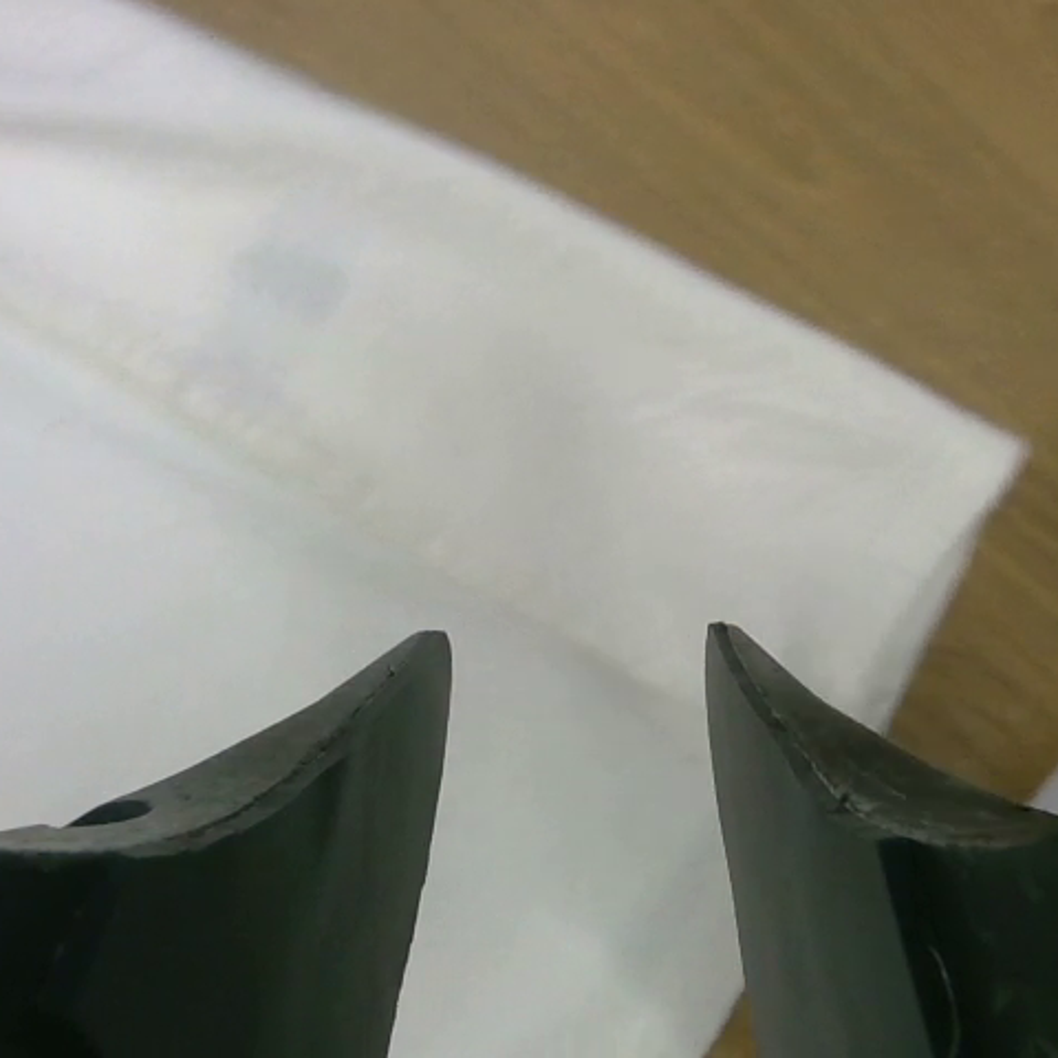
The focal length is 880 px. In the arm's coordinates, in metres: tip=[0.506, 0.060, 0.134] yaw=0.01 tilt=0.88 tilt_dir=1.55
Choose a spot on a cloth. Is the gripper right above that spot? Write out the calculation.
Cloth: pixel (276, 391)
Going straight down, the gripper lands at: (578, 605)
Gap right in the picture ≈ -0.082 m
Gap up in the picture ≈ 0.061 m
Picture right, in the arm's axes = (cos(yaw), sin(yaw)) = (cos(0.01), sin(0.01)) = (1.000, 0.010)
Picture up, in the arm's axes = (-sin(yaw), cos(yaw)) = (-0.010, 1.000)
Move = gap right · picture right + gap up · picture up = -0.082 · (1.000, 0.010) + 0.061 · (-0.010, 1.000) = (-0.083, 0.060) m
New position = tip + move = (0.506, 0.060) + (-0.083, 0.060) = (0.423, 0.120) m
Distance to move = √((-0.083)² + 0.060²) = 0.102 m
Lined up (within 0.02 m)? 0.102 ≥ 0.02, so no
